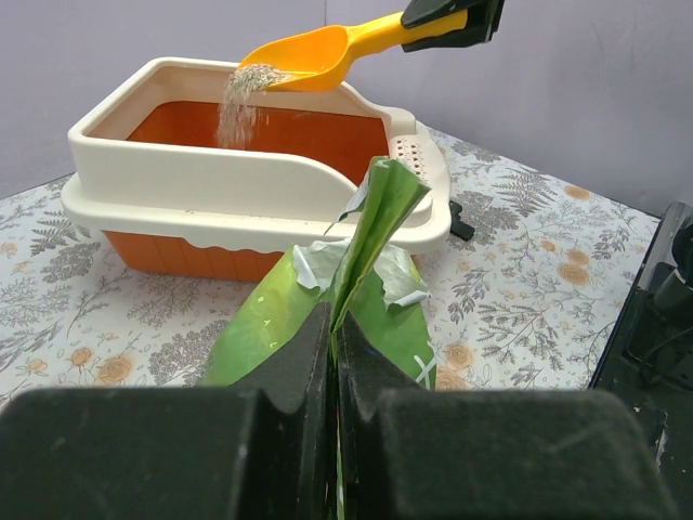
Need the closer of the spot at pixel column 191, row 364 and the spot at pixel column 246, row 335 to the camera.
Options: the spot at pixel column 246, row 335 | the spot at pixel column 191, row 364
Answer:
the spot at pixel column 246, row 335
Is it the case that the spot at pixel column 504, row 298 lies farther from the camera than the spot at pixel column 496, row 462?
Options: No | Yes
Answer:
Yes
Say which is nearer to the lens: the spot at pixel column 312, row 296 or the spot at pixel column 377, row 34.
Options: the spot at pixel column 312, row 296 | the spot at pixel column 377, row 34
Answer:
the spot at pixel column 312, row 296
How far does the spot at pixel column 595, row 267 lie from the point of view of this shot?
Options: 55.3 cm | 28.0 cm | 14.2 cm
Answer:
55.3 cm
